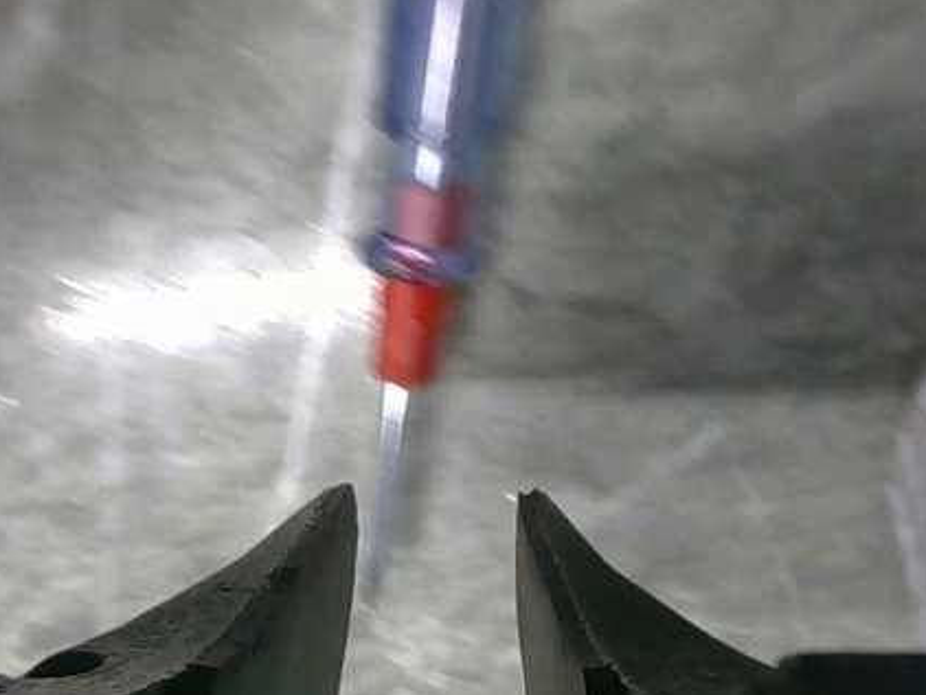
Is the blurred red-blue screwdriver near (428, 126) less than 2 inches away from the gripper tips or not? no
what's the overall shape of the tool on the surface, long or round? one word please long
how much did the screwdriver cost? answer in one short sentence i can't tell its price from the photo.
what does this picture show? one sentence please a blurry screwdriver with a blue and red handle and a metal shaft lies on a shiny, scuffed grey surface, with two dark gripper fingers at the bottom of the view.
